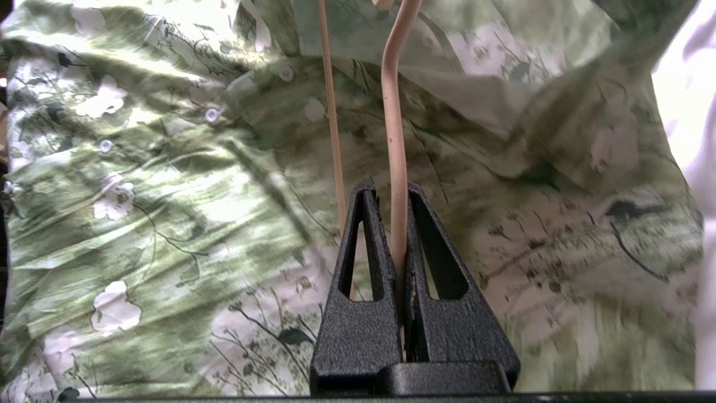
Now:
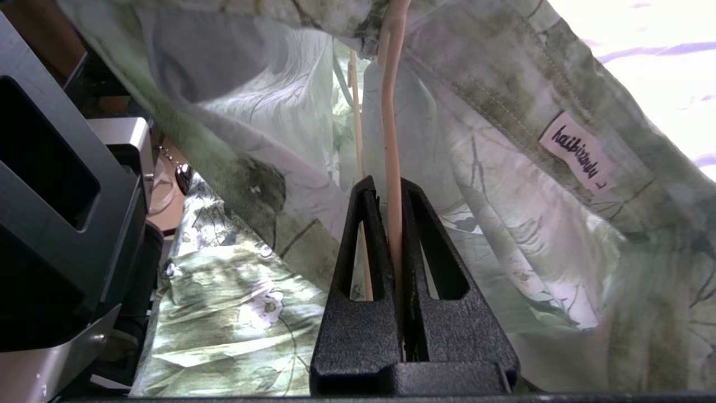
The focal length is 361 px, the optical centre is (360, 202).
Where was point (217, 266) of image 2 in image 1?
[58, 172]
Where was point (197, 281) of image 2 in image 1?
[39, 191]
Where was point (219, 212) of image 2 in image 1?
[45, 119]
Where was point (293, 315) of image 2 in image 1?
[146, 200]
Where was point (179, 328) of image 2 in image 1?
[34, 238]
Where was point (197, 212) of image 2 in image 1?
[20, 124]
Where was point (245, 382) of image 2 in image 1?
[114, 265]
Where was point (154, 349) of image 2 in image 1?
[13, 262]
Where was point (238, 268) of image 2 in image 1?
[81, 170]
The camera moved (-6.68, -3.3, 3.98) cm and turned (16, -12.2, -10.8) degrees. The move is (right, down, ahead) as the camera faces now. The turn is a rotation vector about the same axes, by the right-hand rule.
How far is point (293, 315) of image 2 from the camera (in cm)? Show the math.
Match in image 1: (146, 200)
Lens distortion: small
Corrected for the turn = (146, 200) rotated by (-16, 12.2, 10.8) degrees = (231, 267)
Parallax in x = 231 − 293 = -62 px
Pixels from centre = 231 − 360 = -129 px
Depth = (focal length × move right − pixels from centre × move ahead) / parallax = (361 × (-6.68) − (-129) × 3.98) / (-62) = (-2411.48 − (-513.42)) / (-62) = -1898.06 / (-62) = 30.6 cm
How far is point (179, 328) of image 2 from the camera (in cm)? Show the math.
Match in image 1: (34, 238)
Lens distortion: small
Corrected for the turn = (34, 238) rotated by (-16, 12.2, 10.8) degrees = (133, 281)
Parallax in y = 281 − 328 = -47 px
Pixels from centre = 281 − 202 = 79 px
Depth = (focal length × move down − pixels from centre × move ahead) / parallax = (361 × (-3.3) − 79 × 3.98) / (-47) = (-1191.3 − 314.42) / (-47) = -1505.72 / (-47) = 32.0 cm
